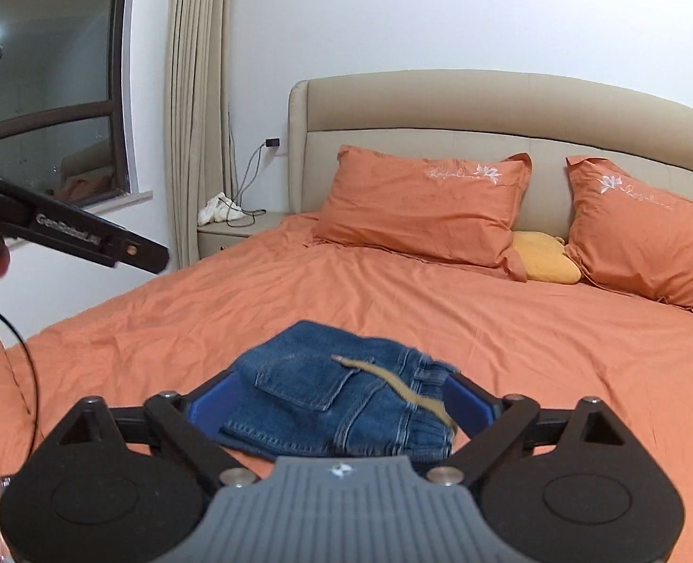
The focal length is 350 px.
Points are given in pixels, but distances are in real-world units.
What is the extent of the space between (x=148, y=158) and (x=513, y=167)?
196.4 cm

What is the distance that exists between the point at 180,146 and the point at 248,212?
2.027 ft

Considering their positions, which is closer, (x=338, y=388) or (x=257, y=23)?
(x=338, y=388)

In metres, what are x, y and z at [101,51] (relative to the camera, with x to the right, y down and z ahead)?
(-1.482, -1.407, 1.374)

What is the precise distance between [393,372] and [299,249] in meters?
0.80

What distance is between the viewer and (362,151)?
1315 mm

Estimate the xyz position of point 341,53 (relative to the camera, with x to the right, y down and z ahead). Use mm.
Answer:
(-26, -1149, 1499)

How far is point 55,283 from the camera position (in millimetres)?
1304

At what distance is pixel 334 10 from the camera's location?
4.685 ft

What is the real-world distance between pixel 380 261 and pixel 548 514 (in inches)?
39.31

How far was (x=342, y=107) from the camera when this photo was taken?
148.2 centimetres

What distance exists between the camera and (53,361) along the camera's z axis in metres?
0.54

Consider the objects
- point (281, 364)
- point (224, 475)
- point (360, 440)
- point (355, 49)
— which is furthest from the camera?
point (355, 49)

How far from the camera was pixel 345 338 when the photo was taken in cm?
55.8

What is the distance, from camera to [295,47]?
5.354 feet

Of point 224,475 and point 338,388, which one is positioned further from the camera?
point 338,388

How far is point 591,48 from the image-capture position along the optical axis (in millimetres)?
878

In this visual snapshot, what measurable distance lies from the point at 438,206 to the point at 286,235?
1.973ft

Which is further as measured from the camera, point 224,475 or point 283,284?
point 283,284

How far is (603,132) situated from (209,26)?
89.44 inches

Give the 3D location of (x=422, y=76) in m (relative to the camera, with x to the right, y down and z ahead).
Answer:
(0.305, -0.836, 1.227)

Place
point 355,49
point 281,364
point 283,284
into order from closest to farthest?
point 281,364 < point 283,284 < point 355,49

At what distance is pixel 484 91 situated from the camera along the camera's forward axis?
1.10 metres
